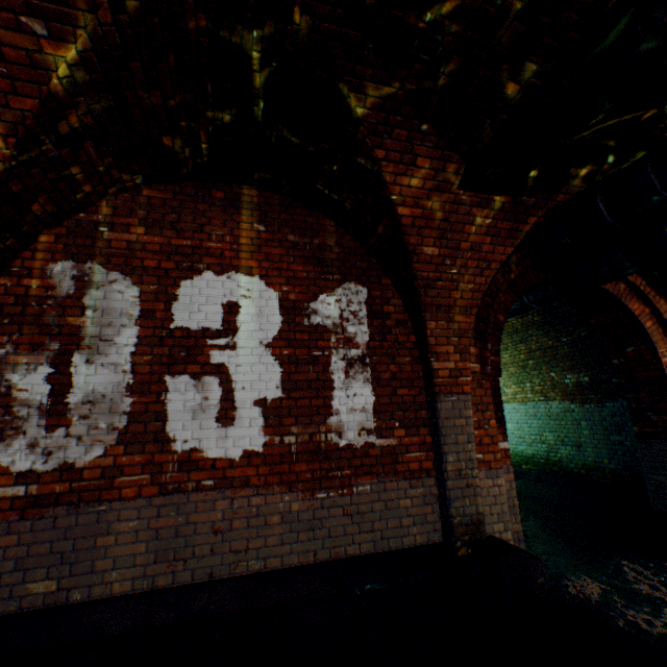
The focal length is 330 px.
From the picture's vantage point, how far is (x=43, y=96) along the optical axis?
2.38 meters

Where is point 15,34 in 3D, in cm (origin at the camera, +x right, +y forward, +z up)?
(-205, 215, 192)

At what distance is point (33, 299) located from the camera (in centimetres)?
311

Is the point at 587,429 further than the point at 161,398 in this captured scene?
Yes

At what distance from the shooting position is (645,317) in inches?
213

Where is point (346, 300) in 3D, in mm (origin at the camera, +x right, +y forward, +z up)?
(156, 3990, 393)

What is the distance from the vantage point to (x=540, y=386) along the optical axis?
817 cm

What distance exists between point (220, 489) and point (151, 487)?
599 millimetres

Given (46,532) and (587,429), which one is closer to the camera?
(46,532)

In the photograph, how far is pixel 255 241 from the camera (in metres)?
3.85

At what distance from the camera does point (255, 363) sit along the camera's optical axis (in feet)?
11.6

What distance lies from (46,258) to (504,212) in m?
4.75

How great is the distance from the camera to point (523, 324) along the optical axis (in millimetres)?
7980

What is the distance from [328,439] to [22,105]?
3.71 metres

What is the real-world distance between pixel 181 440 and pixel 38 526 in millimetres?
1222

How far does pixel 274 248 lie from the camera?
3893 mm

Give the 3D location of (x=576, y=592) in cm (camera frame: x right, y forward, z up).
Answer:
(286, 393, -305)

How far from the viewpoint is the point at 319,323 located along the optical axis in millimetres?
3828

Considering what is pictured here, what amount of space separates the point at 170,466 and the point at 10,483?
120 cm

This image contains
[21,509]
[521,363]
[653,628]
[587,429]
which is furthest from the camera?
[521,363]

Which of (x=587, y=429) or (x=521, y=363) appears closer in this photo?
(x=587, y=429)

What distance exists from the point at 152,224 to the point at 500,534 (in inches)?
201

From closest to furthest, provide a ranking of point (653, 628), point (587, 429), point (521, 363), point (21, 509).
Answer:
point (21, 509), point (653, 628), point (587, 429), point (521, 363)
